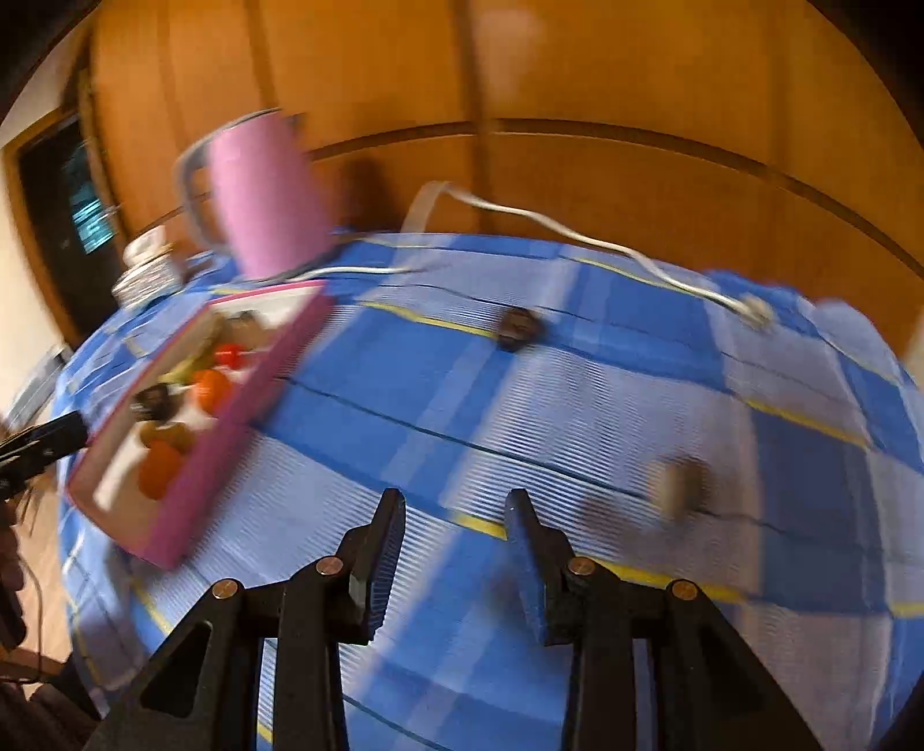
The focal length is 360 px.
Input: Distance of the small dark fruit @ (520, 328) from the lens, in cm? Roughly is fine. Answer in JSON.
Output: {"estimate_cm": 26}
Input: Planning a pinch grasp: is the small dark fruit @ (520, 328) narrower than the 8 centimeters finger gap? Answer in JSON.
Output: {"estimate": true}
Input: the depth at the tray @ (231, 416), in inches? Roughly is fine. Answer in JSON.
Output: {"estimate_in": 9}
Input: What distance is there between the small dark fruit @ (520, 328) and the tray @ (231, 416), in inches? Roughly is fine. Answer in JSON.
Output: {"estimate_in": 9}
